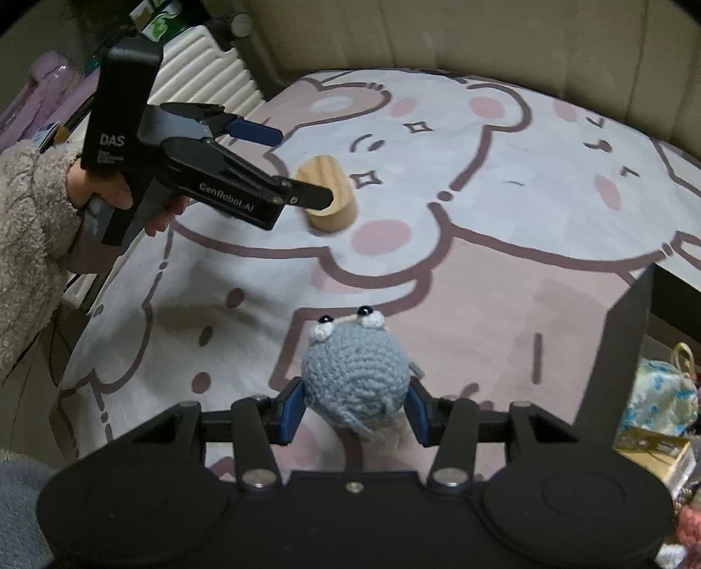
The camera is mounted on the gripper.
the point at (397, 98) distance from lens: 365 mm
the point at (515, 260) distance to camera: 230 mm
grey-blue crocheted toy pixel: (355, 367)
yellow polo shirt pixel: not in view
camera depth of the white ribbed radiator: 364 mm
